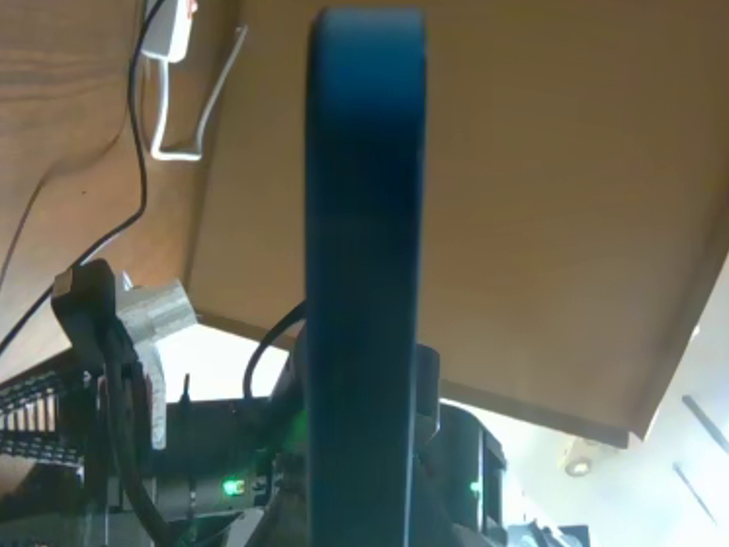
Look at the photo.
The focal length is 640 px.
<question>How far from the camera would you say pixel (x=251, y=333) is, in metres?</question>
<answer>The camera is 1.018 m from pixel (x=251, y=333).</answer>
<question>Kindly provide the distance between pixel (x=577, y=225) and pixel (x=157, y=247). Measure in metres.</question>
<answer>Roughly 0.592 m in a straight line.</answer>
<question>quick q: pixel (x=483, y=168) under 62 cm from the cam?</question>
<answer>No</answer>
